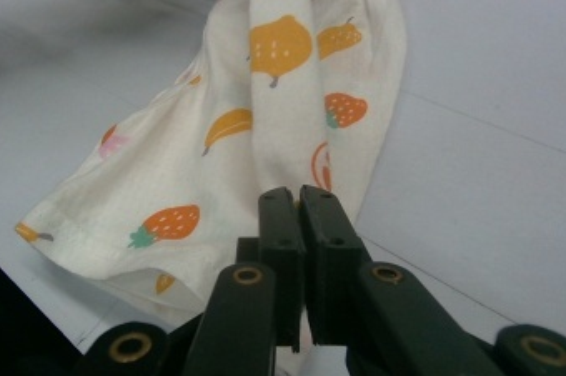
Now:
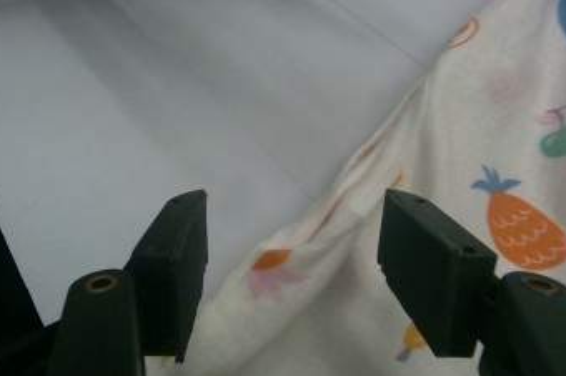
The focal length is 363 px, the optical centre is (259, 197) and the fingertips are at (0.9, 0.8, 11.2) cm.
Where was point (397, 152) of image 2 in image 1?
[196, 71]
